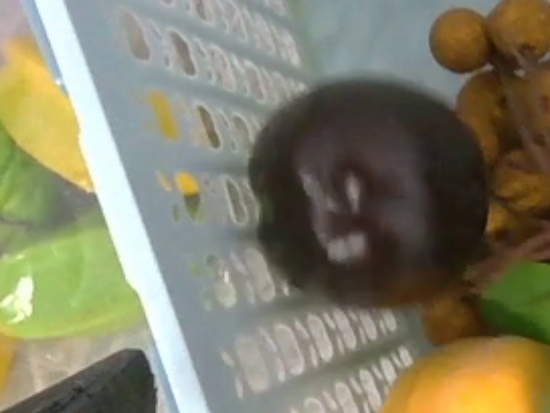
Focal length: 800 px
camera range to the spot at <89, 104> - 19 centimeters.
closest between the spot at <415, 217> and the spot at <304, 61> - The spot at <415, 217>.
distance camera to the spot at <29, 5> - 19 centimeters.
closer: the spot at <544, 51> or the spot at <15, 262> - The spot at <544, 51>.
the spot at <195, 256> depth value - 19 centimeters.
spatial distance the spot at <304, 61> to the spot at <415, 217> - 16 centimeters.
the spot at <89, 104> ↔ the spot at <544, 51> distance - 14 centimeters.
